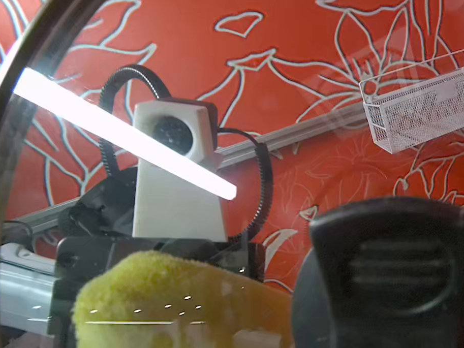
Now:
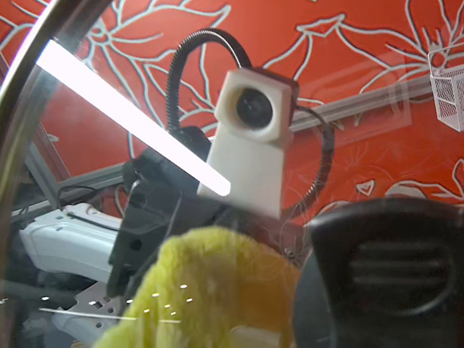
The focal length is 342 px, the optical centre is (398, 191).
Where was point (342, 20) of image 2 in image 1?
[273, 54]
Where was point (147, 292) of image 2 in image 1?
moved
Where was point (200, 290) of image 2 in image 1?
moved
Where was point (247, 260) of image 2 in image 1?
moved
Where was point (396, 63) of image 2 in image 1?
[329, 92]
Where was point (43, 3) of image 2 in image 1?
out of view
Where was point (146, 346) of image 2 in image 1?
moved
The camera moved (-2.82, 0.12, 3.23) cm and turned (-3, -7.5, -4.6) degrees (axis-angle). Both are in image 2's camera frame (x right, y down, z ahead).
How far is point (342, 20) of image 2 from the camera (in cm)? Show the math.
Same point in image 1: (273, 54)
Lens distortion: small, but non-square pixels can throw off triangulation
Depth ≈ 63.8 cm
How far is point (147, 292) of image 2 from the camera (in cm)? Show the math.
Same point in image 1: it moved, so can't triangulate
Depth ≈ 13.4 cm
